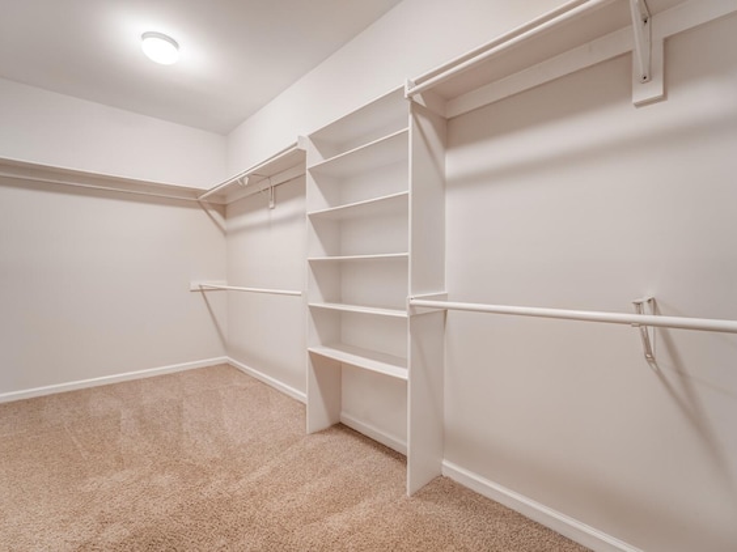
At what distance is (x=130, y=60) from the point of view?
2640 mm

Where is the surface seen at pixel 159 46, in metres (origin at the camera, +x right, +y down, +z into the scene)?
(-1.40, -1.54, 2.38)

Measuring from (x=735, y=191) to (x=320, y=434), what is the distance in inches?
93.2

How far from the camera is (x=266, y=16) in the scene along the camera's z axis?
7.16 ft

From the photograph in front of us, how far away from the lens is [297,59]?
263 cm

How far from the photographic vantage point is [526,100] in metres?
1.54

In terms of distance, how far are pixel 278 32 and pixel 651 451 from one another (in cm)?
296

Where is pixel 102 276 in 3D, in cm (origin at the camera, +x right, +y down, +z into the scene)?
(-254, 1, 340)

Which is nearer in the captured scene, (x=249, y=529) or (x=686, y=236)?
(x=686, y=236)

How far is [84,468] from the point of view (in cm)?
198

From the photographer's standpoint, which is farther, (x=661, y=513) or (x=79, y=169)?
(x=79, y=169)

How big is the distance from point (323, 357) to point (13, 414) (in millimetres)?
2479

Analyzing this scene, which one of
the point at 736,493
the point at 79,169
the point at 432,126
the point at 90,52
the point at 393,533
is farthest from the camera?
the point at 79,169

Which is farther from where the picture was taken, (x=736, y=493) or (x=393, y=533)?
(x=393, y=533)

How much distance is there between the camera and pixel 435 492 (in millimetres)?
1722

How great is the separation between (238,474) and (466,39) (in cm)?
254

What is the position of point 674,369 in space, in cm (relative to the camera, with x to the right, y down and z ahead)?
(104, 32, 117)

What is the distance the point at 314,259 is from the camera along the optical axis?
2.35m

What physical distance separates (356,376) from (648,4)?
2.28 m

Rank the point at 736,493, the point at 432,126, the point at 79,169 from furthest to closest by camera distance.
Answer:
1. the point at 79,169
2. the point at 432,126
3. the point at 736,493

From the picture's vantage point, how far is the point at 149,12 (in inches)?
84.5

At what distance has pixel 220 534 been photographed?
1.47 meters

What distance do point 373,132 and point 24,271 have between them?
3.20 metres
